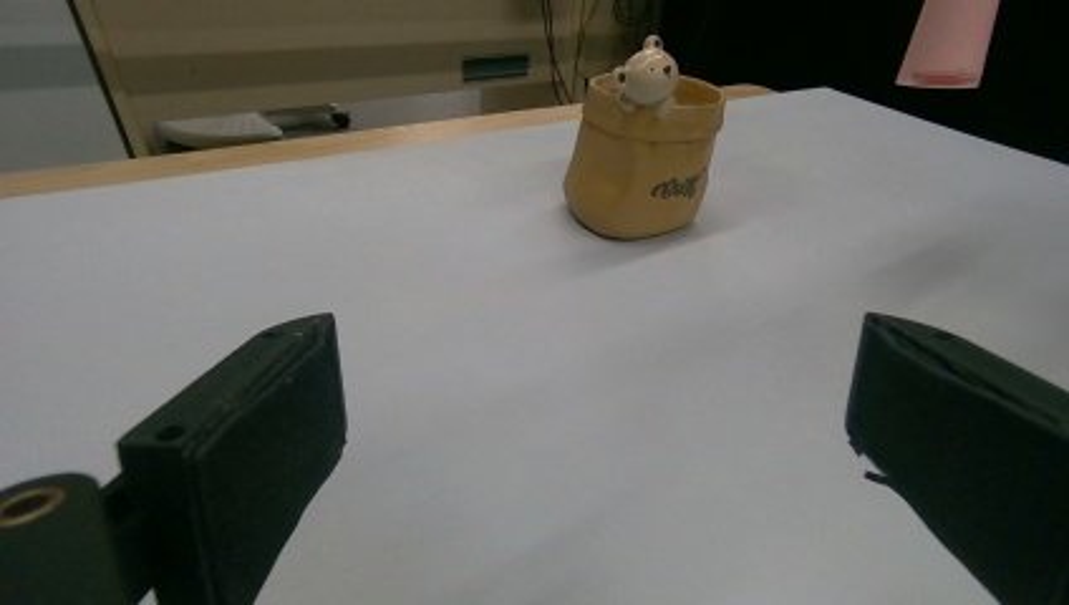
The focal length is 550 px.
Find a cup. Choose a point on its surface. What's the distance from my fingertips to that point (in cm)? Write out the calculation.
Where the fingertips would meet: at (581, 338), depth ≈ 11.4 cm
Cup: at (644, 157), depth ≈ 28.9 cm
Ahead = object depth - fingertip depth = 28.9 - 11.4 = 17.5 cm
Right of the fingertips ≈ 4.8 cm
Down from the fingertips ≈ -8.4 cm
Straight-line distance = sqrt(ahead^2 + right^2 + down^2) = sqrt(17.5^2 + 4.8^2 + (-8.4)^2) = 20.0 cm
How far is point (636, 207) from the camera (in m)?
0.303
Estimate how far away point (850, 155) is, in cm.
46.8
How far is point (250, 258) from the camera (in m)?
0.279
